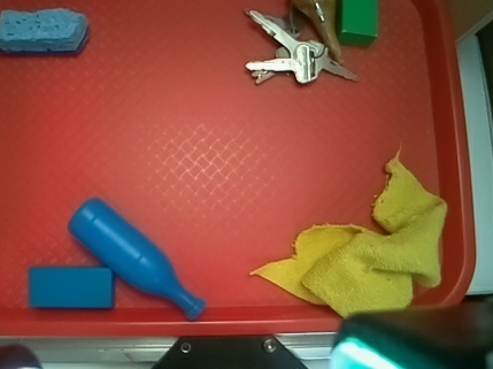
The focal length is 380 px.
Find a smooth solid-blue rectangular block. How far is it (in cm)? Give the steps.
Position in the image: (70, 289)
Opposite edges: (29, 287), (114, 287)
Apparent size = 114 - 29 = 85 px
Actual size: about 6.2 cm
Depth = focal length * actual size / apparent size = 380 * 6.2 / 85 = 27.7 cm
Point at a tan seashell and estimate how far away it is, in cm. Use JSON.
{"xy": [313, 0], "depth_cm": 27.8}
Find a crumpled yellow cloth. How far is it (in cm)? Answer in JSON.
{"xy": [366, 256], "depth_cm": 26.6}
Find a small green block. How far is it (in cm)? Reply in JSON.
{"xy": [359, 5], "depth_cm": 28.5}
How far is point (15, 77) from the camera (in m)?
0.29
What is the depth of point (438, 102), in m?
0.29
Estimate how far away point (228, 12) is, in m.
0.30
